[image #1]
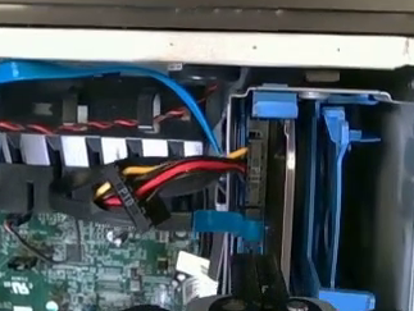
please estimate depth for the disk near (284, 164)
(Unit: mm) 195 millimeters.
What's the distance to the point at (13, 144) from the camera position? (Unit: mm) 259 millimeters.
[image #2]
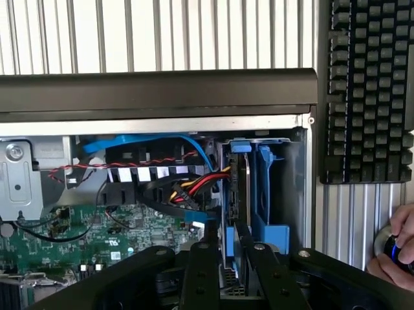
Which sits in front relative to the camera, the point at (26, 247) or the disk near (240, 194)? The disk near (240, 194).
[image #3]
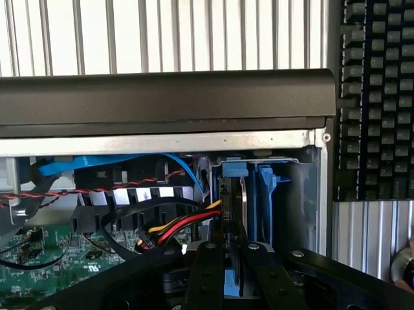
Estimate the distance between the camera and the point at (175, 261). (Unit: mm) 96 millimeters.
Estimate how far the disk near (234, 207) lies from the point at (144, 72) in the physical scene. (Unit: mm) 223 millimeters.
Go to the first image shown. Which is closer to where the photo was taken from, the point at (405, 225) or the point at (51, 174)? The point at (405, 225).
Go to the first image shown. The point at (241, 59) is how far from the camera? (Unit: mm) 169 millimeters.
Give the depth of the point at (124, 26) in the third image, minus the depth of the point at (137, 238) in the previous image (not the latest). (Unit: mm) -50 millimeters.
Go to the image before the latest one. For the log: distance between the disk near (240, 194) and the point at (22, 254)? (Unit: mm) 342 millimeters.
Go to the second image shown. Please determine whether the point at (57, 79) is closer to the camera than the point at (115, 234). Yes.
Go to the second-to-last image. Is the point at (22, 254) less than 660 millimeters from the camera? Yes.
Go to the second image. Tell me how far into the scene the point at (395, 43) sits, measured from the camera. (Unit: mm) 336 millimeters.
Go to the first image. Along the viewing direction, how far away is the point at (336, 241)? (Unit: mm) 214 millimeters.
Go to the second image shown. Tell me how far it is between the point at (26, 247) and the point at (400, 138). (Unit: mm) 551 millimeters.
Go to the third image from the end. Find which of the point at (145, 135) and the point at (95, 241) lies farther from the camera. The point at (95, 241).
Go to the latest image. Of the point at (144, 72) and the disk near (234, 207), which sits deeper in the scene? The point at (144, 72).
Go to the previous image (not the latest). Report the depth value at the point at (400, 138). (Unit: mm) 350 millimeters.
